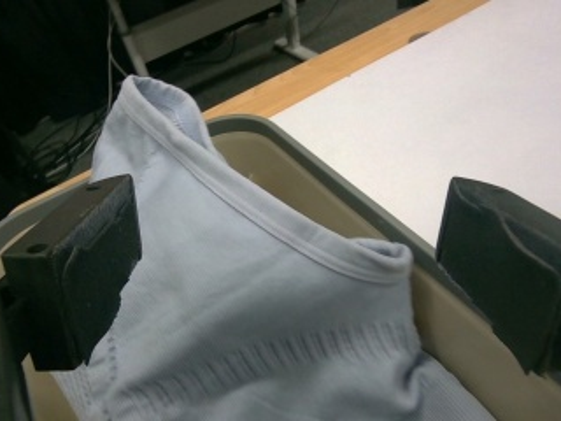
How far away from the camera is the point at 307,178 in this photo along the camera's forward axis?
226 millimetres

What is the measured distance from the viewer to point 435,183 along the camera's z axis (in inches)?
12.16

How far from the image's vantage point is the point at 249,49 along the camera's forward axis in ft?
6.597

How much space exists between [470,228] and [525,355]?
0.093ft

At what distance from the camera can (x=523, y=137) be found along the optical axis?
1.084 ft

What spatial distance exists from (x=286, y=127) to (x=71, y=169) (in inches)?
57.70

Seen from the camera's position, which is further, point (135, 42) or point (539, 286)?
point (135, 42)

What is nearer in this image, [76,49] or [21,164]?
[21,164]

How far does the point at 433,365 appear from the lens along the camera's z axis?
0.594 ft

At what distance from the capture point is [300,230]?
6.08 inches

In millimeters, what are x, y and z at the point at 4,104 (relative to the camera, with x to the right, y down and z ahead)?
(-1134, -436, 1494)

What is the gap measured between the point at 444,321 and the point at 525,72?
33.9 centimetres

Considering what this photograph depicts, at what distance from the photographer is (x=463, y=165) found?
31.8 centimetres

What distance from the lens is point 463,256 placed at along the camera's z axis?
0.094 meters

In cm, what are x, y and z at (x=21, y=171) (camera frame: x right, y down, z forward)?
(-91.9, -14.0, 129.9)

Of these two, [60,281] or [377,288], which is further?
[377,288]

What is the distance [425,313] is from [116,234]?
0.147 m
